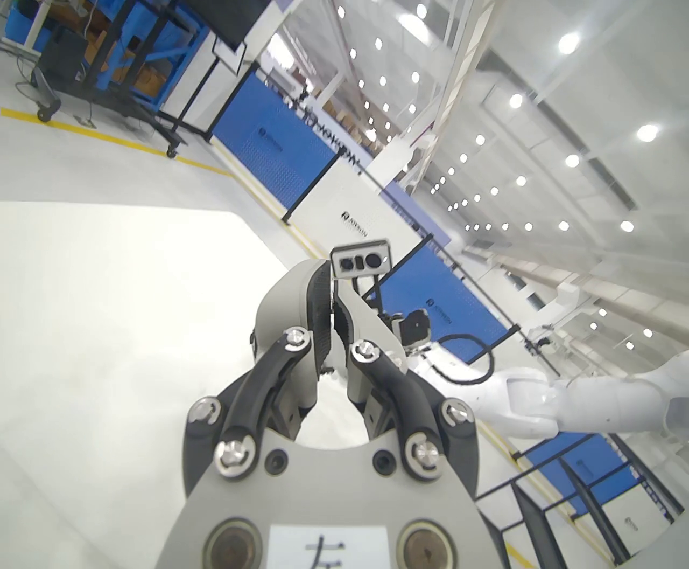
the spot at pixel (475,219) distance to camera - 671 cm
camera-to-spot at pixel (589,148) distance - 373 cm
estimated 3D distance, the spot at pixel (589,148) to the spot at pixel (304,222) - 463 cm
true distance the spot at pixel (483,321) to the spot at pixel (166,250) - 348 cm
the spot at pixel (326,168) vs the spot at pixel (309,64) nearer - The spot at pixel (326,168)
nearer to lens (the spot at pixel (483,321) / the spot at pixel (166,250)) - The spot at pixel (166,250)
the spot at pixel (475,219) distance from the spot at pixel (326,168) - 528 cm
